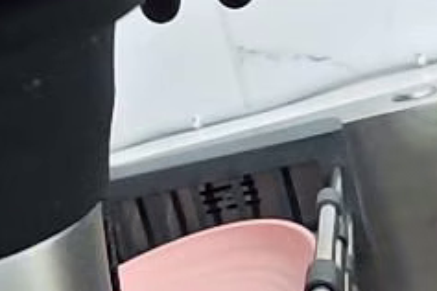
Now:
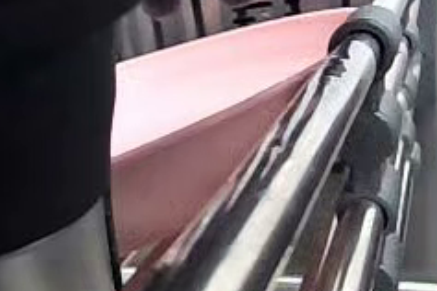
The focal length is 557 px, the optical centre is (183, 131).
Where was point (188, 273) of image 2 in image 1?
out of view
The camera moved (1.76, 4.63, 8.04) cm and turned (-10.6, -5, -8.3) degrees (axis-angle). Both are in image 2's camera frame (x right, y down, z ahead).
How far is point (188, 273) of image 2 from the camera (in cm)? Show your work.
In image 1: out of view, so can't triangulate
Depth ~ 5.3 cm
